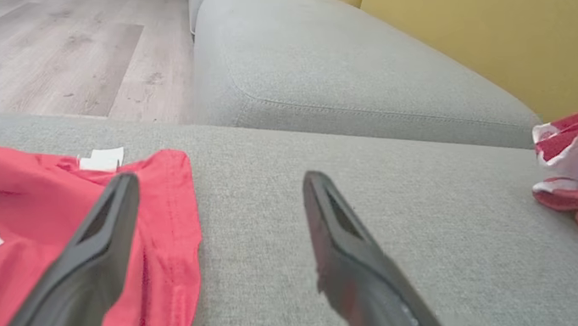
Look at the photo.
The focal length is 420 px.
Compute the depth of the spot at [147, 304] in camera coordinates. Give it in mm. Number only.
184
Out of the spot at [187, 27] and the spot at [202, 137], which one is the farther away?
spot at [187, 27]
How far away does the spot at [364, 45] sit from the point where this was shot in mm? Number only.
850
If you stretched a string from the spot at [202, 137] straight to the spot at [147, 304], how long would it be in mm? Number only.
215
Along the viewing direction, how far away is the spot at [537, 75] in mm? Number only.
852
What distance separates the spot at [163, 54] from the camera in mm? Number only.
1776
